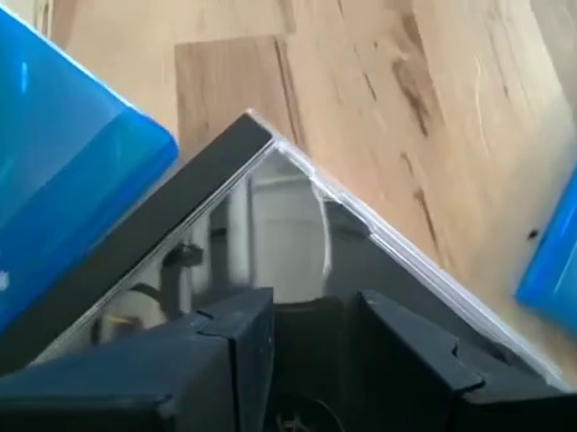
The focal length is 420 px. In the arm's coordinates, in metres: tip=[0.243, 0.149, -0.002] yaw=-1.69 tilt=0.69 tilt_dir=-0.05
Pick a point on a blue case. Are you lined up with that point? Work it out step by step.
Blue case: at (12, 157)
Spot straight below the gripper: (316, 309)
Error right in the picture ~ -0.094 m
Error up in the picture ~ 0.047 m
Picture right, in the arm's axes = (cos(yaw), sin(yaw)) = (cos(-1.69), sin(-1.69)) = (-0.119, -0.993)
Picture up, in the arm's axes = (-sin(yaw), cos(yaw)) = (0.993, -0.119)
Move = error right * picture right + error up * picture up = -0.094 * (-0.119, -0.993) + 0.047 * (0.993, -0.119) = (0.058, 0.088) m
New position = tip + move = (0.243, 0.149) + (0.058, 0.088) = (0.301, 0.237) m
Length of the move = sqrt(0.058**2 + 0.088**2) = 0.105 m
Lined up (within 0.02 m)? 0.105 >= 0.02, so no
